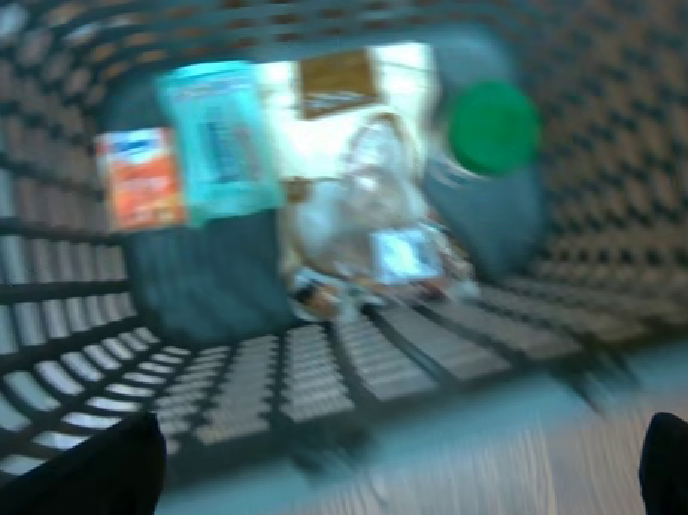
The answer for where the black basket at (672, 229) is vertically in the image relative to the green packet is down.
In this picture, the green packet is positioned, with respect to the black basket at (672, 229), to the left.
